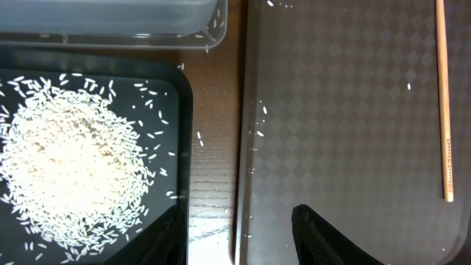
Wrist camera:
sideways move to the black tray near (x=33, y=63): Left by 14.8 cm.
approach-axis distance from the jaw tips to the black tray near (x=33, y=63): 10.6 cm.
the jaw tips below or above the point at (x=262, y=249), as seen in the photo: Above.
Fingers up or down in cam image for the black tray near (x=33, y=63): Up.
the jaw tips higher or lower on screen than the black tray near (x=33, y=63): Lower.
